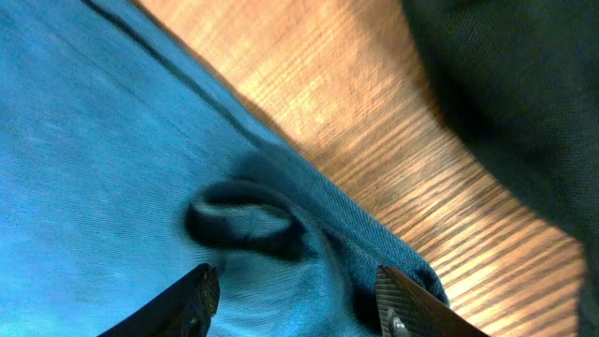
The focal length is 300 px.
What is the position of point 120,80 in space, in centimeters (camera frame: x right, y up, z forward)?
(-7.3, 3.6, 12.5)

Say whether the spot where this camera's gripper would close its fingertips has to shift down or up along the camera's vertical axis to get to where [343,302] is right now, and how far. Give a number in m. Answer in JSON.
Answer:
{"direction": "down", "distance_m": 0.027}

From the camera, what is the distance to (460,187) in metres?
0.12

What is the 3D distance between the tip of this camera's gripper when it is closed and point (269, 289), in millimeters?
54

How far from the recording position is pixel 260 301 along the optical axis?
145 millimetres

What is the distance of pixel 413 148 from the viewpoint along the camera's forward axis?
115 mm

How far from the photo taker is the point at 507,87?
81 mm

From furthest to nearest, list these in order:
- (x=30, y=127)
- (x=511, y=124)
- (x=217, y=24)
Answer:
(x=30, y=127) > (x=217, y=24) > (x=511, y=124)

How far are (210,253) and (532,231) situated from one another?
5.37 inches

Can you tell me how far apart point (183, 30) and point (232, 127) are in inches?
1.60

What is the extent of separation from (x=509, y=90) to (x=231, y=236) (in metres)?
0.12

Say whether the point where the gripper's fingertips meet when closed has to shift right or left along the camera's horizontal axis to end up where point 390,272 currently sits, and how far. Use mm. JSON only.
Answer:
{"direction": "right", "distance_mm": 27}

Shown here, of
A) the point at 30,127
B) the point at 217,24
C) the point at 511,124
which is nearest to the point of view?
the point at 511,124

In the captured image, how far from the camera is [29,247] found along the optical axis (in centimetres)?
16.4

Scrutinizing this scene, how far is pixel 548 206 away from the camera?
10.1cm

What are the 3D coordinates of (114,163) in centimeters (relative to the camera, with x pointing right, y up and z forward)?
(-8.3, 0.2, 13.8)

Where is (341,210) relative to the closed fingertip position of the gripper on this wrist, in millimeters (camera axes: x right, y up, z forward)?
(19, 17, 31)

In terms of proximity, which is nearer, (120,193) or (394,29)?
(394,29)

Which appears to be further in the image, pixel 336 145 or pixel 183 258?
pixel 183 258

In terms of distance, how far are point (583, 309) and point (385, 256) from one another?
0.08m

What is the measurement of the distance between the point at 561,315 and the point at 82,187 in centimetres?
22.2

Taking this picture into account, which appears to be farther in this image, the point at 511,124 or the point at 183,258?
the point at 183,258

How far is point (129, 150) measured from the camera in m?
0.14

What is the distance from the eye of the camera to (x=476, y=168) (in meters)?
0.11

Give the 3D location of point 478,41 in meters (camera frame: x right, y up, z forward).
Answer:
(0.048, 0.033, 0.079)

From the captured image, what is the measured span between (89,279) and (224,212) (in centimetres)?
9.5

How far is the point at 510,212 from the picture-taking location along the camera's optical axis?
0.383ft
